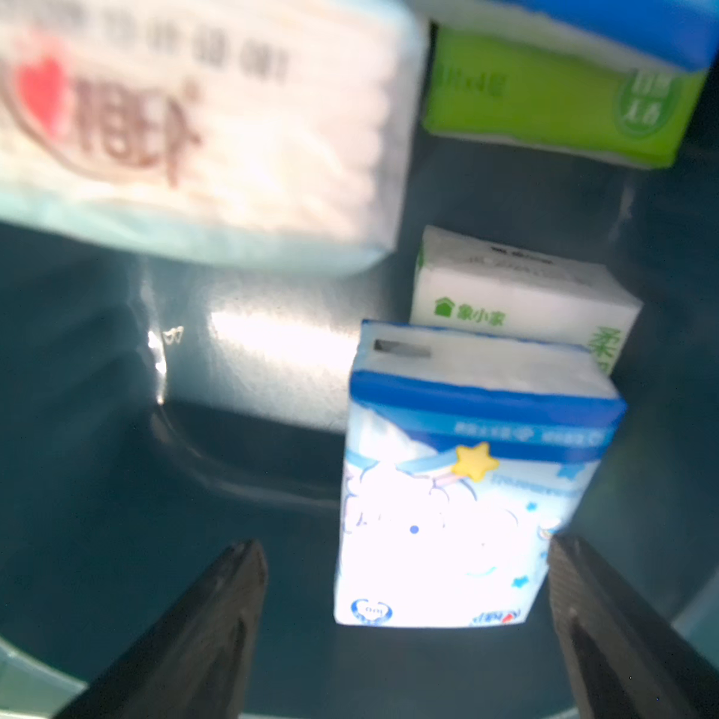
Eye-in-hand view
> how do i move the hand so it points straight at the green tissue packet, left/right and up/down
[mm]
Before approaching the green tissue packet, the arm must first move 20 millimetres to the right and 92 millimetres up.
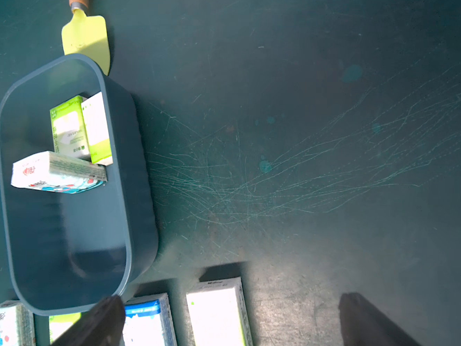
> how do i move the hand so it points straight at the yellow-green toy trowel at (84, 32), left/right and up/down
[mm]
Before approaching the yellow-green toy trowel at (84, 32), the arm must first move 194 millimetres to the left and 111 millimetres up.
